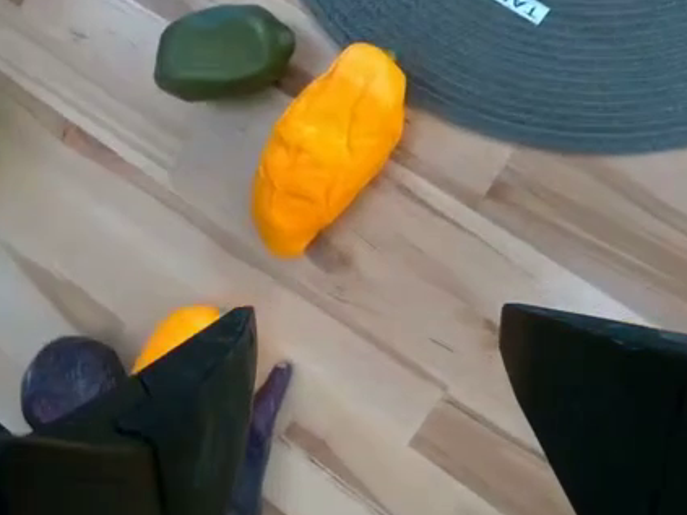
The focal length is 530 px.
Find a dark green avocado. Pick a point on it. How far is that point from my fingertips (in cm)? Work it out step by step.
Where the fingertips would meet: pixel (384, 327), depth ~ 10.9 cm
Dark green avocado: pixel (223, 51), depth ~ 26.6 cm
Forward = object depth - fingertip depth = 26.6 - 10.9 = 15.7 cm
Right of the fingertips ~ -6.7 cm
Down from the fingertips ~ -11.3 cm
Total distance = sqrt(forward**2 + right**2 + down**2) = sqrt(15.7**2 + (-6.7)**2 + (-11.3)**2) = 20.5 cm
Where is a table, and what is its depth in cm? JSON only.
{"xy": [583, 283], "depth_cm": 26.7}
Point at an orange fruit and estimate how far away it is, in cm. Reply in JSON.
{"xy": [327, 148], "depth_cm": 25.0}
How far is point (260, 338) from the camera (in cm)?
32.1
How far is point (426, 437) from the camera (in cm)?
29.8
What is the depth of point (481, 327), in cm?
28.4
